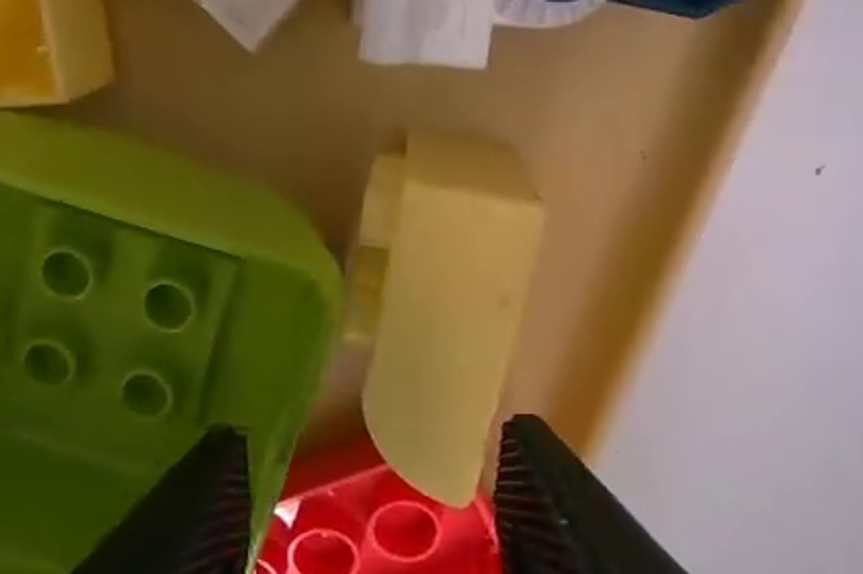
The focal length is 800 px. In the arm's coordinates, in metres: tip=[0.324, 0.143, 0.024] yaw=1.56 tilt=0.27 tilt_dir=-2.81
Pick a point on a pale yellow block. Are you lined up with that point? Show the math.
Pale yellow block: pixel (456, 290)
Where the gripper would land: (388, 389)
Error right in the image ≈ 0.010 m
Error up in the image ≈ 0.015 m
Image right, in the arm's axes = (cos(yaw), sin(yaw)) = (cos(1.56), sin(1.56)) = (0.011, 1.000)
Image up, in the arm's axes = (-sin(yaw), cos(yaw)) = (-1.000, 0.011)
Move = error right × image right + error up × image up = 0.010 × (0.011, 1.000) + 0.015 × (-1.000, 0.011) = (-0.015, 0.010) m
Target = tip + move = (0.324, 0.143) + (-0.015, 0.010) = (0.309, 0.153) m
Distance to move = √((-0.015)² + 0.010²) = 0.018 m
Lined up (within 0.02 m)? 0.018 < 0.02, so yes
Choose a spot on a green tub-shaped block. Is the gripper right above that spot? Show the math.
Green tub-shaped block: pixel (9, 353)
Where the gripper would land: (388, 389)
Error right in the image ≈ -0.062 m
Error up in the image ≈ -0.001 m
Image right, in the arm's axes = (cos(yaw), sin(yaw)) = (cos(1.56), sin(1.56)) = (0.011, 1.000)
Image up, in the arm's axes = (-sin(yaw), cos(yaw)) = (-1.000, 0.011)
Move = error right × image right + error up × image up = -0.062 × (0.011, 1.000) + (-0.001) × (-1.000, 0.011) = (0.000, -0.062) m
Target = tip + move = (0.324, 0.143) + (0.000, -0.062) = (0.324, 0.081) m
Distance to move = √(0.000² + (-0.062)²) = 0.062 m
Lined up (within 0.02 m)? 0.062 ≥ 0.02, so no
